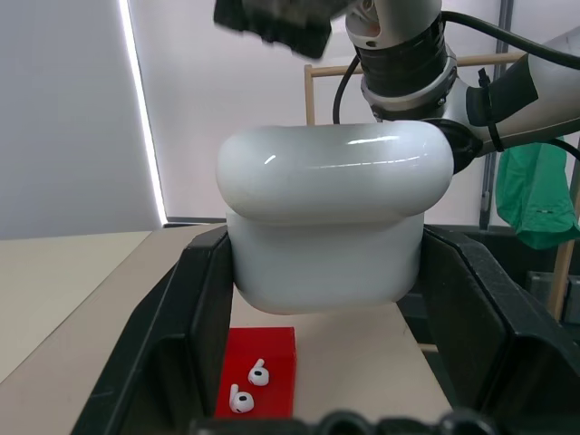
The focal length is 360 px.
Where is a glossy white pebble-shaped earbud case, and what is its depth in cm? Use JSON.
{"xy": [327, 201], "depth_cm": 7.4}
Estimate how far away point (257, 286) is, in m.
0.091
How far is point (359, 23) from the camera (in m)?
0.217
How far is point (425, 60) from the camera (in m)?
0.238
